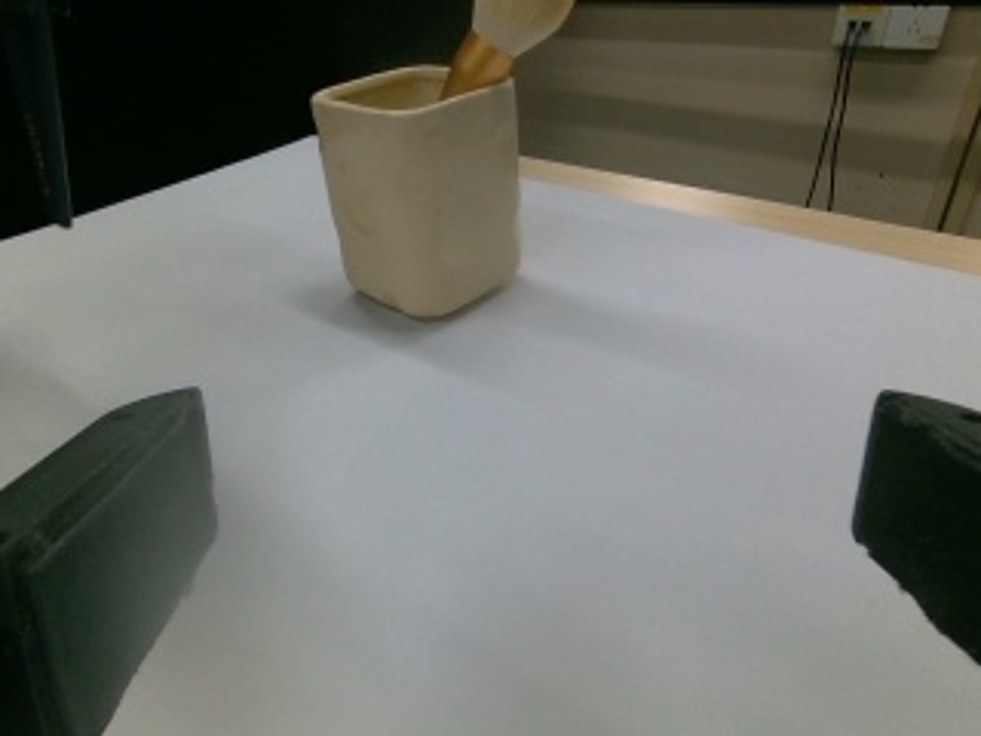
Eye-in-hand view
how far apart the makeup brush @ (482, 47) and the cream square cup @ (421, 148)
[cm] 5.9 cm
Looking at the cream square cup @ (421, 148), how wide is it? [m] 0.095 m
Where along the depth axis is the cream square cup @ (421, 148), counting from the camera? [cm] 29.4 cm
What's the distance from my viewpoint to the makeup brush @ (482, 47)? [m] 0.306 m
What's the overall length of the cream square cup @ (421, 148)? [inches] 5.3 in
